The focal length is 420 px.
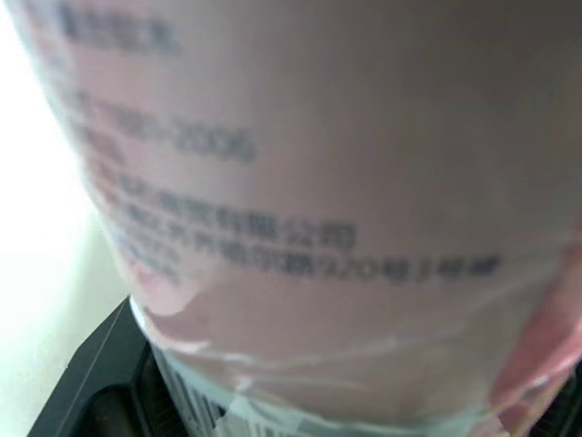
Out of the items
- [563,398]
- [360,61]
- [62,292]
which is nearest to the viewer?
[360,61]

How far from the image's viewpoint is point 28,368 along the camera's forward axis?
5.04 inches

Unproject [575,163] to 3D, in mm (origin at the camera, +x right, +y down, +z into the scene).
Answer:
(31, -6, 44)

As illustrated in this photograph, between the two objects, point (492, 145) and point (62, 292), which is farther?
point (62, 292)

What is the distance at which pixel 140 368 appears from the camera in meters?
0.062

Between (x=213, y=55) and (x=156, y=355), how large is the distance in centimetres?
4.5

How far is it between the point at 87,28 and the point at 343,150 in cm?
3.1

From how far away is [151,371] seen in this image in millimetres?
64

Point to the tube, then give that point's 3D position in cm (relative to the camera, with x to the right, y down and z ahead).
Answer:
(330, 192), at (0.4, -0.3, 4.5)

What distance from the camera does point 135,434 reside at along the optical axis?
6.4 centimetres

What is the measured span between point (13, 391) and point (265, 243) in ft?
0.398

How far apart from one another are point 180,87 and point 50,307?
0.369ft

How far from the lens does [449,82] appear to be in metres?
0.040

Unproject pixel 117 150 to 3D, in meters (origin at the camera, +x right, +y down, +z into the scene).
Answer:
(-0.021, -0.008, 0.053)

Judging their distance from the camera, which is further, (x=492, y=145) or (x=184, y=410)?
(x=184, y=410)

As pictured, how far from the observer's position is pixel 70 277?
0.429 ft

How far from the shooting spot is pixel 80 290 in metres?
0.128

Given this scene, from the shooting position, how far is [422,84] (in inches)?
1.59
